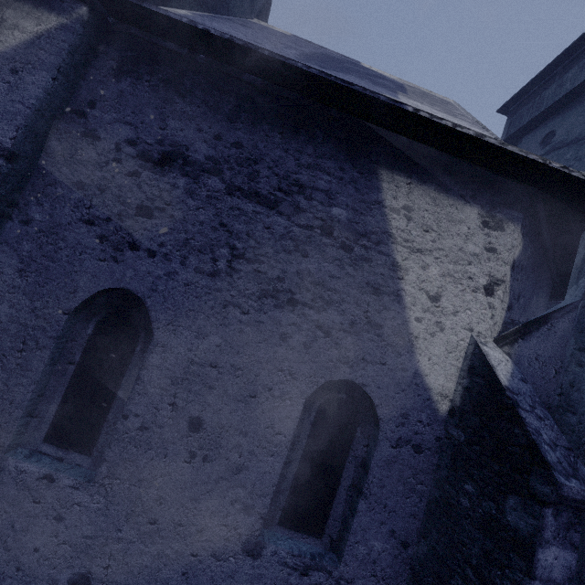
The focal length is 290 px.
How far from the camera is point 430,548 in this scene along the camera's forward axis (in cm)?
323

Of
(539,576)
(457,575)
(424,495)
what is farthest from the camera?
(424,495)

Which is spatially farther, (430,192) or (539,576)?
(430,192)

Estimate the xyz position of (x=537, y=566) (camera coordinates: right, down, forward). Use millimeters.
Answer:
(2101, 2343, 2504)

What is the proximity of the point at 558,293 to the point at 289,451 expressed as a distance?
6.80 meters

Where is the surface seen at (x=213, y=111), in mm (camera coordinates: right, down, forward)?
(-1008, -2313, 3729)

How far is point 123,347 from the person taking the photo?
3.56m

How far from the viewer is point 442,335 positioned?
366 centimetres

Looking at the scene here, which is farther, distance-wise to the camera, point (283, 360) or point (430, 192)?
point (430, 192)

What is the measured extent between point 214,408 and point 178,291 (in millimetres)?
1428

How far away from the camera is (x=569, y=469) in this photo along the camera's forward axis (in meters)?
2.73

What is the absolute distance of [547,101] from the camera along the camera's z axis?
931 centimetres

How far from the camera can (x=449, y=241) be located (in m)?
3.79

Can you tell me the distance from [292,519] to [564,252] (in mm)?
5912

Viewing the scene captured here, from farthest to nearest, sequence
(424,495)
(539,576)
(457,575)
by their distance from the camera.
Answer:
(424,495) → (457,575) → (539,576)

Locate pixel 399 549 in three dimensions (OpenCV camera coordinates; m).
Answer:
(1.24, 2.97, 3.38)

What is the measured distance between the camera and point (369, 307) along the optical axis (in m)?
3.63

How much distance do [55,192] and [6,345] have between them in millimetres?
1841

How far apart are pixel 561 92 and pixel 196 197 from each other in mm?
11711

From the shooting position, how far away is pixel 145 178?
11.7ft

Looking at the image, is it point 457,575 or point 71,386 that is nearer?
point 457,575

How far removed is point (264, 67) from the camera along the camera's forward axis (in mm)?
3500

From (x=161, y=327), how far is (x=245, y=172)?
216cm
